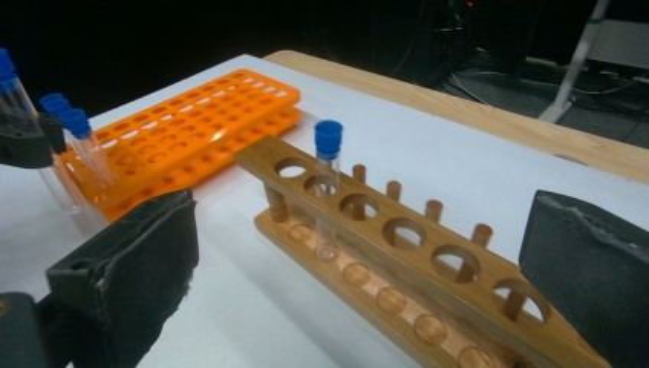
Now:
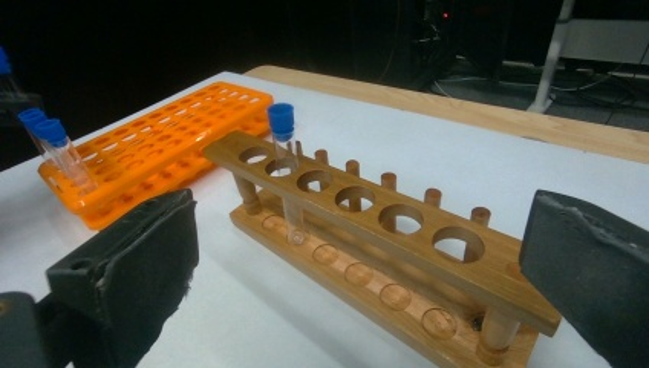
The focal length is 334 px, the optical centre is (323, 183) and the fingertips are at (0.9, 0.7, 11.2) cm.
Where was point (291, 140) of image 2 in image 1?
[335, 161]
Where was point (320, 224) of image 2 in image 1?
[350, 241]
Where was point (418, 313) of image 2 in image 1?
[455, 350]
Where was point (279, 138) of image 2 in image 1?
[323, 157]
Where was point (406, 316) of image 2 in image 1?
[442, 353]
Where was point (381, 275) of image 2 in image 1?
[415, 303]
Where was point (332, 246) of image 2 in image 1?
[363, 265]
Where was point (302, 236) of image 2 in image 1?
[331, 252]
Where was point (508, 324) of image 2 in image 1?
out of view
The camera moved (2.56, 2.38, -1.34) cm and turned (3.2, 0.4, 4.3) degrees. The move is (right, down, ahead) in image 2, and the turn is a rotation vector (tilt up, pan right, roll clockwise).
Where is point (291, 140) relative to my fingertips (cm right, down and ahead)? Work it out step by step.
In image 1: (335, 161)
Lens distortion: small
Corrected for the turn = (335, 161) rotated by (-3.2, -0.4, -4.3) degrees = (332, 179)
Parallax in x = 332 - 291 = 41 px
Pixels from centre = 332 - 323 = 9 px
Depth = (focal length * move right - pixels from centre * move ahead) / parallax = (334 * 2.56 - 9 * (-1.34)) / 41 = (855.04 - (-12.06)) / 41 = 867.1 / 41 = 21.1 cm
Right of the camera = (x - centre x) * depth / focal length = (291 - 323) * 21.1 / 334 = -2.0 cm
Down from the camera = (y - centre y) * depth / focal length = (140 - 183) * 21.1 / 334 = -2.7 cm
From the fingertips = (right, down, depth) - fingertips = (-2.0, -2.7, 21.1) - (0.9, 0.7, 11.2) = (-2.9, -3.4, 9.9) cm
Is that point where the fingertips would close? no
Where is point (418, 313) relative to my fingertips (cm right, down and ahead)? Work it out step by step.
In image 1: (455, 350)
Lens distortion: small
Corrected for the turn = (455, 350) rotated by (-3.2, -0.4, -4.3) degrees = (469, 363)
Parallax in x = 469 - 418 = 51 px
Pixels from centre = 469 - 323 = 146 px
Depth = (focal length * move right - pixels from centre * move ahead) / parallax = (334 * 2.56 - 146 * (-1.34)) / 51 = (855.04 - (-195.64)) / 51 = 1050.68 / 51 = 20.6 cm
Right of the camera = (x - centre x) * depth / focal length = (418 - 323) * 20.6 / 334 = 5.9 cm
Down from the camera = (y - centre y) * depth / focal length = (313 - 183) * 20.6 / 334 = 8.0 cm
From the fingertips = (right, down, depth) - fingertips = (5.9, 8.0, 20.6) - (0.9, 0.7, 11.2) = (5.0, 7.3, 9.4) cm
Is that point where the fingertips would close? no
